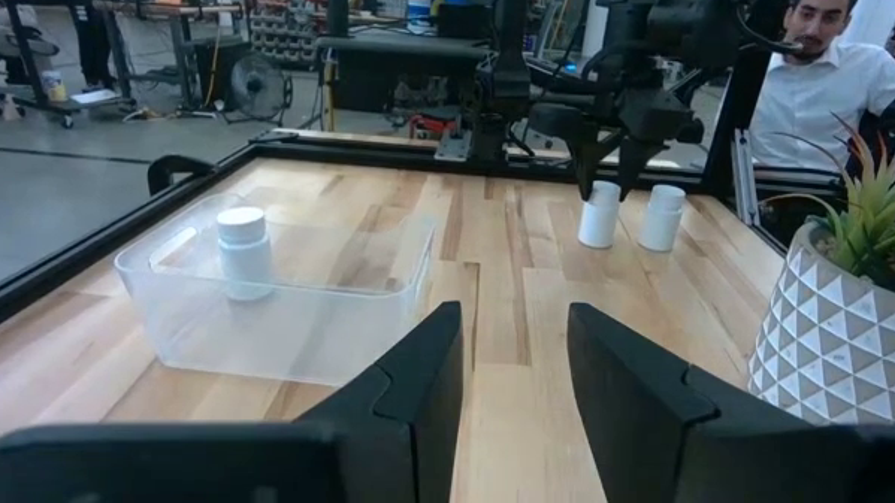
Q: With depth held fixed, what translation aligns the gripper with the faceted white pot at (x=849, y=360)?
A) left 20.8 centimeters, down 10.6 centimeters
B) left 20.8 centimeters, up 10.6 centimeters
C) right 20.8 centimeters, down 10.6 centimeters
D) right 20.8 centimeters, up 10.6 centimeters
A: C
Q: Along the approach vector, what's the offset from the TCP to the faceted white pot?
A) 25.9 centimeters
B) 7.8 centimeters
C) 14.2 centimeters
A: C
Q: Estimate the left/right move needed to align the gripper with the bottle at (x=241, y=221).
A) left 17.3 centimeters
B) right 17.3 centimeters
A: A
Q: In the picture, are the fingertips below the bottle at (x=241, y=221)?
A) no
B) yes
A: B
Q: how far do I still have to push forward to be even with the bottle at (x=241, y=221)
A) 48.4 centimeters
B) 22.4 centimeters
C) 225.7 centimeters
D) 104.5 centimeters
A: B
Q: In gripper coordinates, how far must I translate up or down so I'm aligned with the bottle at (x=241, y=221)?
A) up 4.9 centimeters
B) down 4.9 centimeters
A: B
